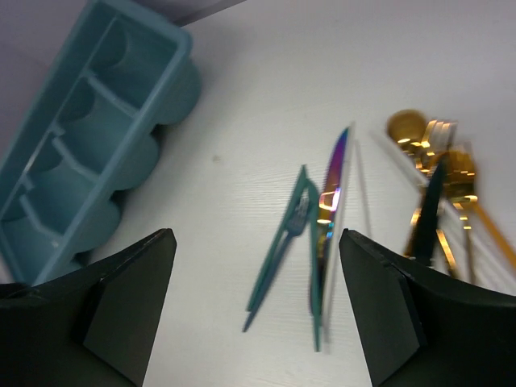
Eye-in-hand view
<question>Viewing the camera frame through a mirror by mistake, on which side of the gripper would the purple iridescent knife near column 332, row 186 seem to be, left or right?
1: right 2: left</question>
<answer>2</answer>
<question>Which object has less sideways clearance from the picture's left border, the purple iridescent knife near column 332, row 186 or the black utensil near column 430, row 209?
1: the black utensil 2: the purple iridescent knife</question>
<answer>2</answer>
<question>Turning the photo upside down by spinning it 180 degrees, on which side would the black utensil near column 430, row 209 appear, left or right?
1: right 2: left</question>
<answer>2</answer>
